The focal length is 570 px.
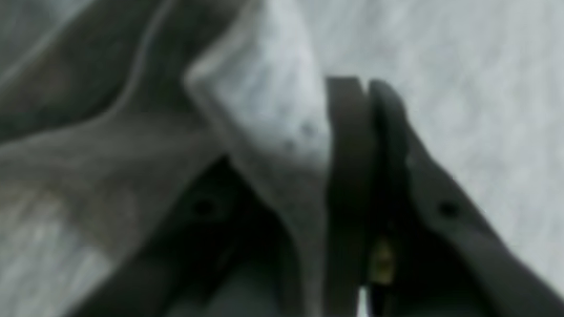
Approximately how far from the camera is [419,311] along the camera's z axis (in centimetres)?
9.0

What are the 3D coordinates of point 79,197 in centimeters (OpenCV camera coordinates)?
(-4.8, 1.0, 14.2)

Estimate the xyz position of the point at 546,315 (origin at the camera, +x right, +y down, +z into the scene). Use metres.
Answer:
(0.032, 0.019, 0.066)

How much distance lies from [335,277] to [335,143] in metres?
0.02

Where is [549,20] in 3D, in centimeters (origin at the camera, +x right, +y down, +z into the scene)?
(14.6, -7.5, 29.9)

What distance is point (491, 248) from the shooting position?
7.7 cm

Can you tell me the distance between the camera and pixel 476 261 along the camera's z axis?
0.07 m

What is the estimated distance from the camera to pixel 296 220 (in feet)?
0.32

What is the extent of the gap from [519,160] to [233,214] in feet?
0.70

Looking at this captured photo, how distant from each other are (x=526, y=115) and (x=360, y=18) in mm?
108

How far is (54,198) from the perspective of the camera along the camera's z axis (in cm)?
14.1

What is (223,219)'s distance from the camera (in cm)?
8.7

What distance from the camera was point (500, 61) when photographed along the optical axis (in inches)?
10.57

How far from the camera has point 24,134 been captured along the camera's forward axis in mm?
139

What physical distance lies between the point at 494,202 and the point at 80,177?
17.7 cm

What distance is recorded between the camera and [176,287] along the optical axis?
0.07 m
